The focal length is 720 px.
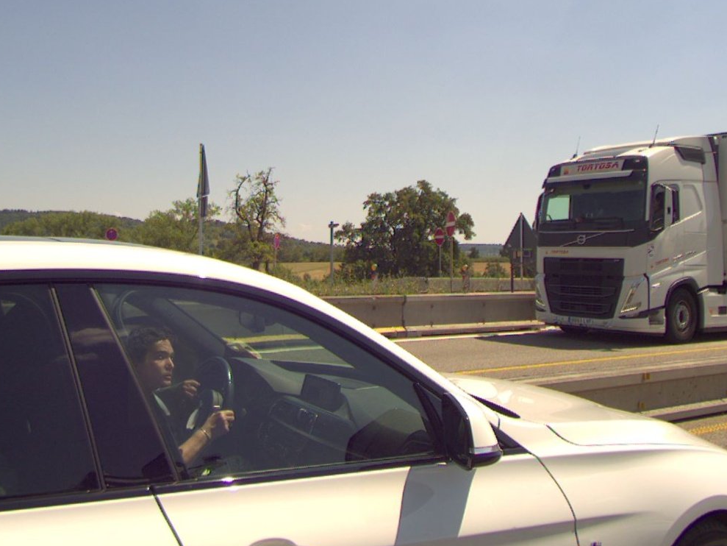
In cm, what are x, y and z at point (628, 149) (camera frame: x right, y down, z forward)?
(512, -236, 1516)

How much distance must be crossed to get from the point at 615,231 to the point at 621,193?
257 centimetres

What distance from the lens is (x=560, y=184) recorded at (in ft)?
52.0

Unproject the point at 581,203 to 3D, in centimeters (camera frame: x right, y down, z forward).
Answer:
(475, -150, 1695)

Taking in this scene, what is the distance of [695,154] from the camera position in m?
15.4

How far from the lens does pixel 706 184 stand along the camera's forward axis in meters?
15.5

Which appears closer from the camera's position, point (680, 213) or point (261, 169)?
point (680, 213)

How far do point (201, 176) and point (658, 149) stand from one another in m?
8.94

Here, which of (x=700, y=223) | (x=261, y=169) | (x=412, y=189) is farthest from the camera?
(x=412, y=189)

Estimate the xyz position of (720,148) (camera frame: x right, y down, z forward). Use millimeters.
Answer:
(7087, -2444, 15806)

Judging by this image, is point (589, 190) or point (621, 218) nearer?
point (621, 218)

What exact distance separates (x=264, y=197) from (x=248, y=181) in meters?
1.90

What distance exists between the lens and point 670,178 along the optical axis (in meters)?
14.6

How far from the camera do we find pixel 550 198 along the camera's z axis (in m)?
16.6

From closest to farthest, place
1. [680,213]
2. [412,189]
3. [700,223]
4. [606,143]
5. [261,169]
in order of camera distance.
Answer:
1. [680,213]
2. [700,223]
3. [606,143]
4. [261,169]
5. [412,189]

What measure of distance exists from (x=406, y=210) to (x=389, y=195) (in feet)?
19.6

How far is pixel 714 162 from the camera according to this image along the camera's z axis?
15.7 meters

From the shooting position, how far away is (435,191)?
77.8 metres

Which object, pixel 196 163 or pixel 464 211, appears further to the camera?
pixel 464 211

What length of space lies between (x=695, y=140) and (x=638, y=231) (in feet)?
8.54

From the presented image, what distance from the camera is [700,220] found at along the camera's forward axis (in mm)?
15319

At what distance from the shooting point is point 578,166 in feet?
51.5

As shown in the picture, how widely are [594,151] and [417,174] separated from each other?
59.5 m
